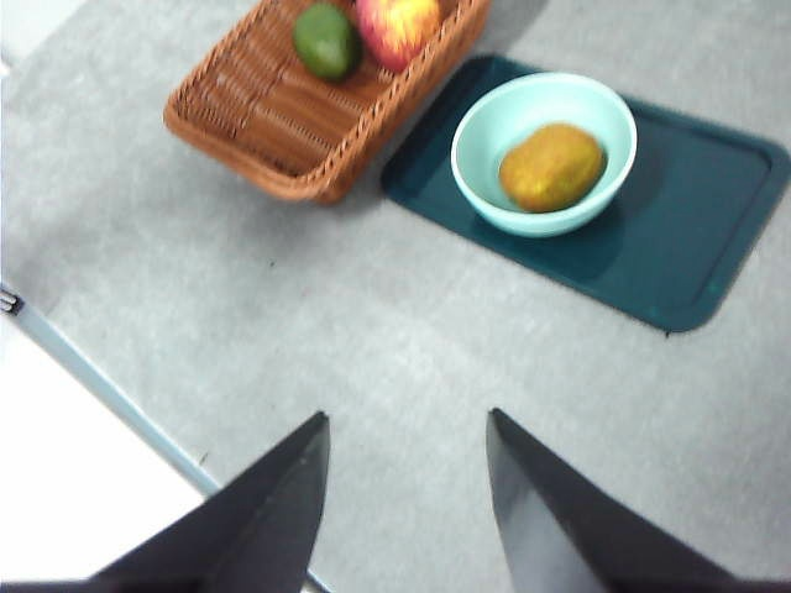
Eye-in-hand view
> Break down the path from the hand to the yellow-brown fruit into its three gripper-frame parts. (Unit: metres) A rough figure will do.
right by 0.10, up by 0.02 and forward by 0.28
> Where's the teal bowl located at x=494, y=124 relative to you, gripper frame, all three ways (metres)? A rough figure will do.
right by 0.07, up by 0.04 and forward by 0.33
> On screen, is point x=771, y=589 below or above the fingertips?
below
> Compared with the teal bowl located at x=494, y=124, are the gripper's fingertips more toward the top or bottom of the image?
bottom
